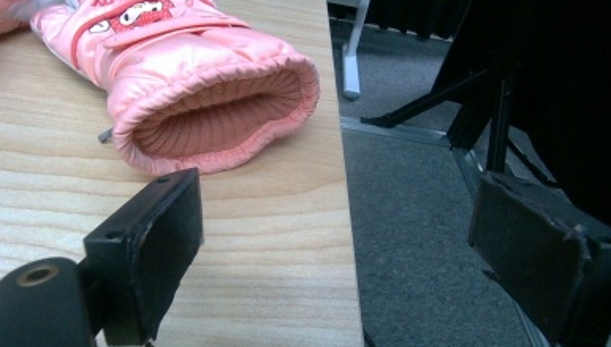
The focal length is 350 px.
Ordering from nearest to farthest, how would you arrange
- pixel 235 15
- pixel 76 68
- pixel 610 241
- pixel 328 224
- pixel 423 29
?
pixel 610 241 < pixel 328 224 < pixel 76 68 < pixel 235 15 < pixel 423 29

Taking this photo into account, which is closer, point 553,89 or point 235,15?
point 235,15

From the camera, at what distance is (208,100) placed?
0.142 metres

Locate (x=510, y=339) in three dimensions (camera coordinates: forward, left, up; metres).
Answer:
(0.775, -0.462, -0.375)

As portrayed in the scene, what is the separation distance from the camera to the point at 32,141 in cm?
16.2

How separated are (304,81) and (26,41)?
199 millimetres

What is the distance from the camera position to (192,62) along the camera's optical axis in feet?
0.437

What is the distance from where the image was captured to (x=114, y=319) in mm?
64

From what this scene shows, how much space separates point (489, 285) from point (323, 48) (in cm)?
82.5

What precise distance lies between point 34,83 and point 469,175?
1.213 m

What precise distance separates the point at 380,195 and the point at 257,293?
93.6 cm

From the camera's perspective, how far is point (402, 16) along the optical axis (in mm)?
1929

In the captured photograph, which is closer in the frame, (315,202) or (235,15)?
(315,202)

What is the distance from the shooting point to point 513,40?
982 mm

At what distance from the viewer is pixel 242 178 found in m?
0.169

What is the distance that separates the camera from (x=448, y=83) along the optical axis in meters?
1.211

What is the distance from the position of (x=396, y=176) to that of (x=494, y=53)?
0.492 m

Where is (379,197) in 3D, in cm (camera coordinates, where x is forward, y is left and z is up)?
(102.8, -21.9, -7.1)

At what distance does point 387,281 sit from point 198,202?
81.0 cm

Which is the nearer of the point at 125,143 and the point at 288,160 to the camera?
the point at 125,143

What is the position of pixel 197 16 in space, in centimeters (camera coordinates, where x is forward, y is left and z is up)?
(16.9, 5.4, 7.8)

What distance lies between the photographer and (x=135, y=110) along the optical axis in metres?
0.123

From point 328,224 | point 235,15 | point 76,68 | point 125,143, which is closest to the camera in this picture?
point 125,143
